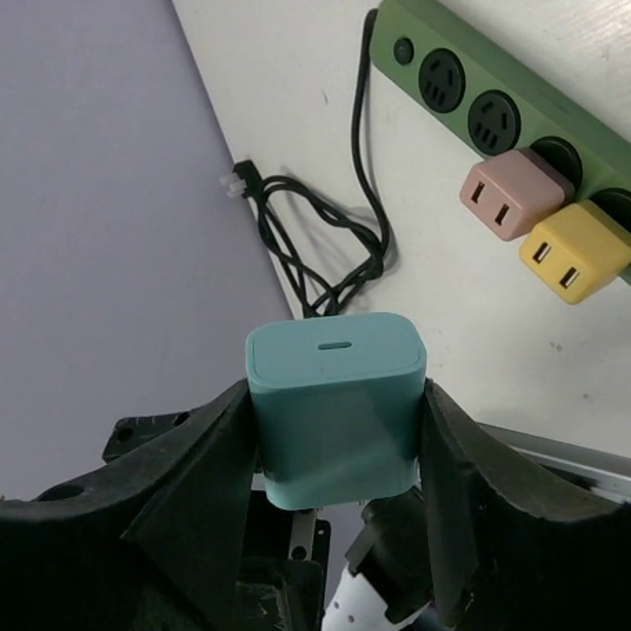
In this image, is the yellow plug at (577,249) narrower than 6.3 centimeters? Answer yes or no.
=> Yes.
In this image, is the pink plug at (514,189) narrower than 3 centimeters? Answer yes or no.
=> No.
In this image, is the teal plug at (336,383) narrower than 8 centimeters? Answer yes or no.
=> Yes.
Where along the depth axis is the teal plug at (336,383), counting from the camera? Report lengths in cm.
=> 12.3 centimeters, roughly.
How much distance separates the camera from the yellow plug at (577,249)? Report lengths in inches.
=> Around 9.9 inches.
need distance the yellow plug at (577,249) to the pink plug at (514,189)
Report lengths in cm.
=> Around 4.4 centimeters.
